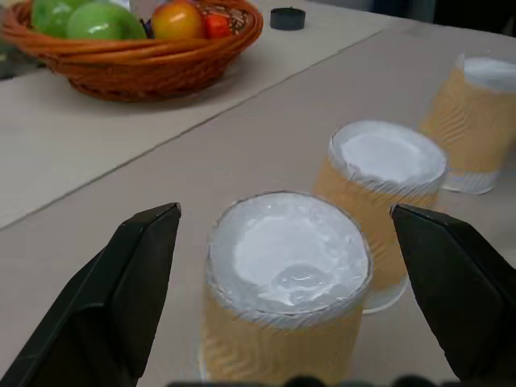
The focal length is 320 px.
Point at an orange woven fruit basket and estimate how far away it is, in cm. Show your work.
Position in the image: (143, 70)
Edges: (26, 52), (243, 50)
Size in pixels = sqrt((243 - 26)**2 + (52 - 50)**2) = 217 px
Real size ~ 19.6 cm
Distance from the camera = focal length * real size / size in pixels = 320 * 19.6 / 217 = 28.9 cm
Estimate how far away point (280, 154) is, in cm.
27.0
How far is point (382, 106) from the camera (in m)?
0.339
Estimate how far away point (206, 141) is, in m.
0.283
